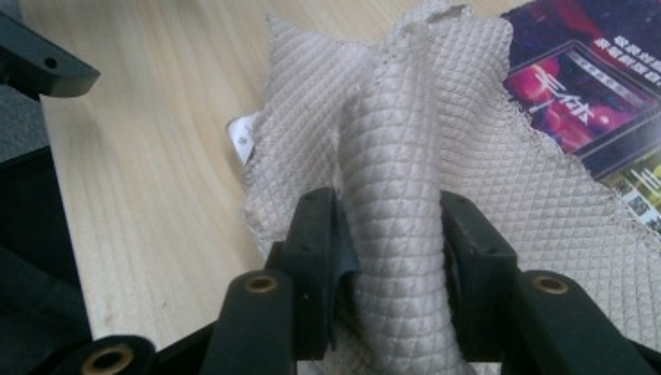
Is it the case that the spot at (96, 96) lies farther from the camera than the beige quilted cloth at (397, 159)? Answer in JSON.
=> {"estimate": true}
How far off is the dark magazine at (633, 96) from whoever took this picture? I need it in millimeters. Answer in JSON.
=> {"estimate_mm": 135}
Report the depth value at the spot at (218, 190). I need it in millimeters. Answer in JSON.
=> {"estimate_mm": 133}
In this picture, how far from the camera is the spot at (622, 182)? I need it in millimeters. Answer in JSON.
=> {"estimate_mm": 120}
Which of the spot at (254, 11) and the spot at (636, 289) is at the front, depth-wise? Answer in JSON.
=> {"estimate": "spot at (636, 289)"}
